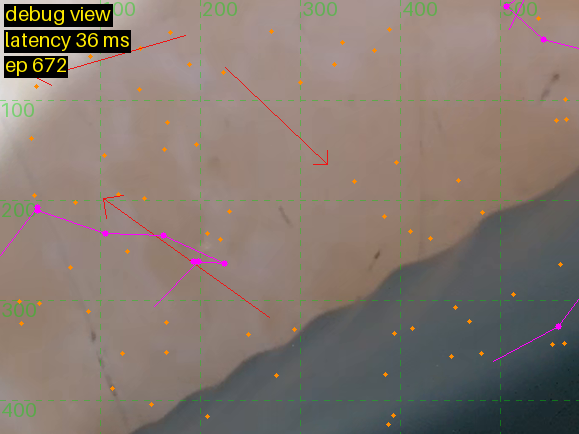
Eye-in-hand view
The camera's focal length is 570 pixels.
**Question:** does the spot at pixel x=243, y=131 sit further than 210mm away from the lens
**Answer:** no

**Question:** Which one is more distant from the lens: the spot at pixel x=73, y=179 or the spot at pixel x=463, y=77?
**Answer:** spot at pixel x=73, y=179

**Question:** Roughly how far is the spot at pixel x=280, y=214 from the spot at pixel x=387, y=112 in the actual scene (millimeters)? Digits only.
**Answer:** 26

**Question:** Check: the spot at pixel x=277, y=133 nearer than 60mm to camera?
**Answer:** no

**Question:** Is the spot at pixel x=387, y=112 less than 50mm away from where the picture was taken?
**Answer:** no

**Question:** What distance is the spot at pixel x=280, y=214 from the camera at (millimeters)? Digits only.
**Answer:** 101

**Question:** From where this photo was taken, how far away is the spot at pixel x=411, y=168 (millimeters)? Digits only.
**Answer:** 87

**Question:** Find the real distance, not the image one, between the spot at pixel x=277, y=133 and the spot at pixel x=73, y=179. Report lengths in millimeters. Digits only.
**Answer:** 45

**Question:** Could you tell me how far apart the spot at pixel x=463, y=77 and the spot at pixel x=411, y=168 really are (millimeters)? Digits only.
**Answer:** 16

